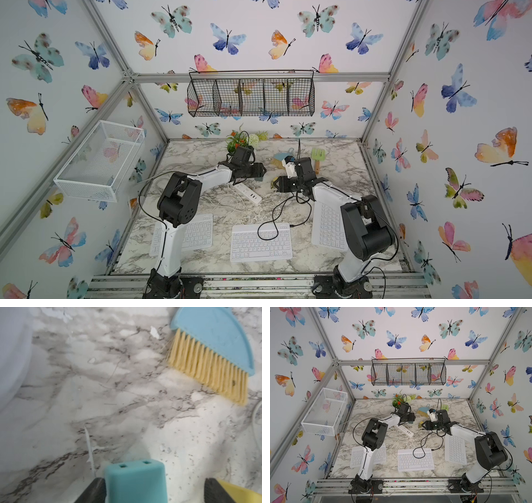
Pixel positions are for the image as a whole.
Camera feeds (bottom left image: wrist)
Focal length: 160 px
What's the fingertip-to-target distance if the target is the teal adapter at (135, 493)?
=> 1.2 centimetres
